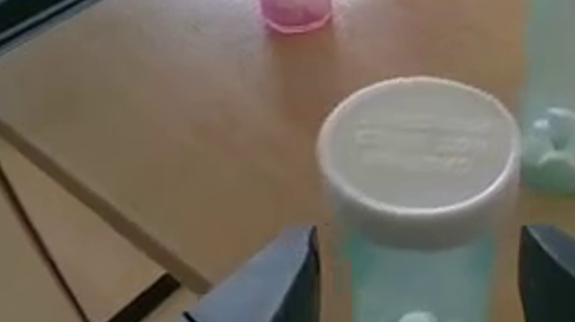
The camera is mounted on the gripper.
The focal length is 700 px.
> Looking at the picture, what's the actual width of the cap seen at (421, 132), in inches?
Best guess: 1.1 in.
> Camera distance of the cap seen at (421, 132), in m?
The camera is 0.099 m from the cap seen at (421, 132).
